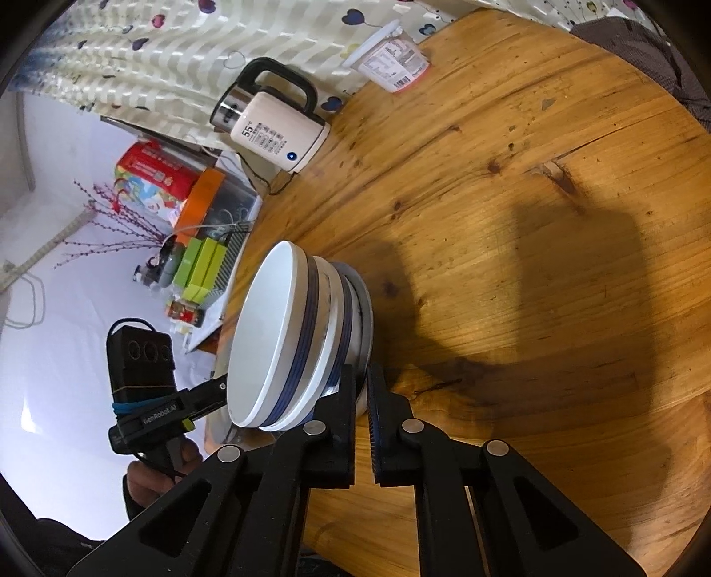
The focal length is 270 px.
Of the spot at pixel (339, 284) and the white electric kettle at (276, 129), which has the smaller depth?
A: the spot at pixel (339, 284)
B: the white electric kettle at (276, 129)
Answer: A
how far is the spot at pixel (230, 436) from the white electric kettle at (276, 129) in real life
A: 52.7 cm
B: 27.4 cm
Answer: A
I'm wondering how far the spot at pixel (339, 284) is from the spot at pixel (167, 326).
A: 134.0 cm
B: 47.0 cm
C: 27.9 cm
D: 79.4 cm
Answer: A
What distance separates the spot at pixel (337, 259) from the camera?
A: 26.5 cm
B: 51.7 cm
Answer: A
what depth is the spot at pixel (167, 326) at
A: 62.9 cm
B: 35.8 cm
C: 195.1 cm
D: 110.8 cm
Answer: D
